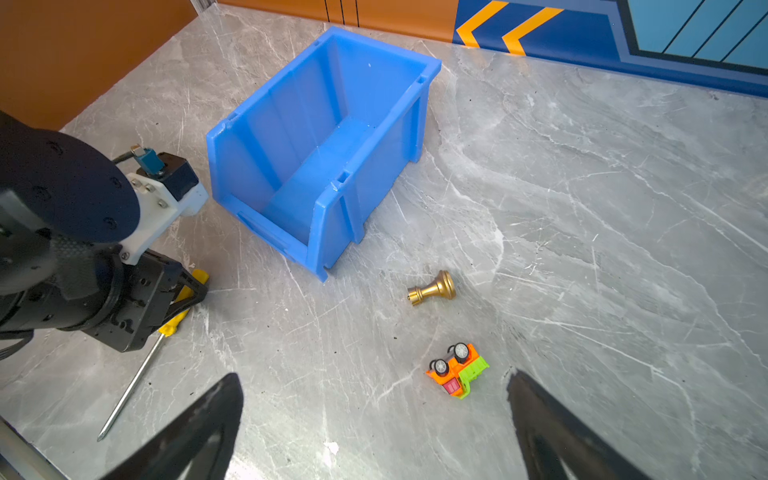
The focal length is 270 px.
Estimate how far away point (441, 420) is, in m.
0.239
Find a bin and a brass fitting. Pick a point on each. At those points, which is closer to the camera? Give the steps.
Bin: at (310, 152), depth ≈ 39.0 cm
Brass fitting: at (441, 287), depth ≈ 26.8 cm
Comparison: 26.8 < 39.0
Closer: brass fitting
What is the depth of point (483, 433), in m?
0.232
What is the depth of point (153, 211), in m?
0.231
